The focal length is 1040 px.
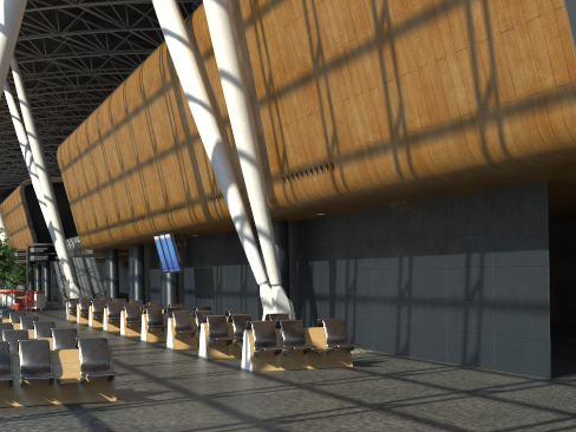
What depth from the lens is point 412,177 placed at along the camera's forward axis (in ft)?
55.8

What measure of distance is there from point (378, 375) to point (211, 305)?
18011 mm

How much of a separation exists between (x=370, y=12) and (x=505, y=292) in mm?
5068

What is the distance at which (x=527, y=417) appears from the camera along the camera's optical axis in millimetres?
12098

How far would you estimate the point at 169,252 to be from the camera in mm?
33945

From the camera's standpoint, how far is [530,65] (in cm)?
1326

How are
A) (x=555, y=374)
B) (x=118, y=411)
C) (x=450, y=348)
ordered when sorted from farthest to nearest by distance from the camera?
(x=450, y=348) > (x=555, y=374) > (x=118, y=411)

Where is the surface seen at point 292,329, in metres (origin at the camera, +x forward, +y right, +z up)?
(18.48, 0.07, -2.03)

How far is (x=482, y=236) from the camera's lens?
60.0ft

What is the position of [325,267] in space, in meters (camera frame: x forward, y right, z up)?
(25.05, 0.88, -1.24)

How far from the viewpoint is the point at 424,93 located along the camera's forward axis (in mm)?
15823

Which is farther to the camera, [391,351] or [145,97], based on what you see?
[145,97]

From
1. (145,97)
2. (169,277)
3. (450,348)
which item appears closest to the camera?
(450,348)

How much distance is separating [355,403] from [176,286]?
81.5 ft

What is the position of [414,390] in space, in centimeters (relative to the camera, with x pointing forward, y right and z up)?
(1495, 180, -249)

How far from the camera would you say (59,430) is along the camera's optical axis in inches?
448

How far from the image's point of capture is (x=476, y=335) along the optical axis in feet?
60.4

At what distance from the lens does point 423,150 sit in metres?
16.3

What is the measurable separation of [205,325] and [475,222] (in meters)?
5.97

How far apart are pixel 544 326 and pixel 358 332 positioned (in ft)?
23.5

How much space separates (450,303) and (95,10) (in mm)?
47287

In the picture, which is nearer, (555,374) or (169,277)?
(555,374)

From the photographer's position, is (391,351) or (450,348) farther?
(391,351)
